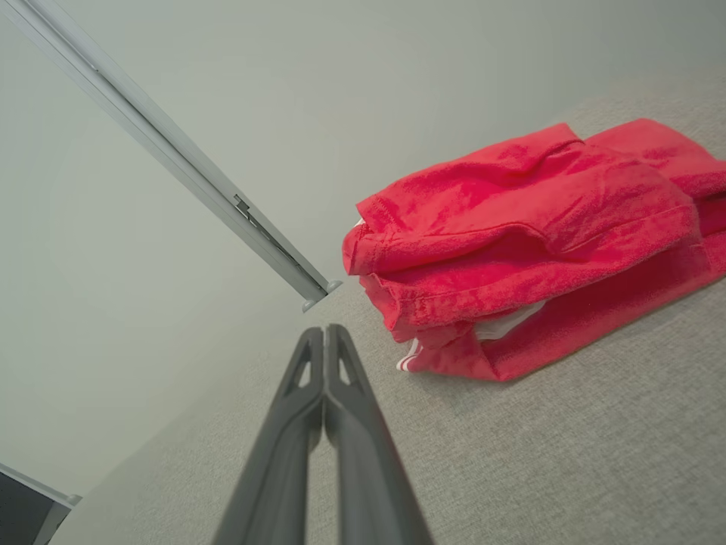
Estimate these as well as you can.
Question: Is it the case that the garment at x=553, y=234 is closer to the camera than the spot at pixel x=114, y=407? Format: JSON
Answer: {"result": true}

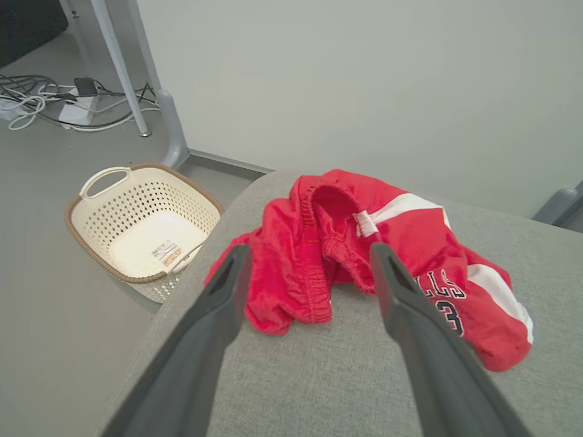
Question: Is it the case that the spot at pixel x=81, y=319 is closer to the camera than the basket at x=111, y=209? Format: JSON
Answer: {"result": true}

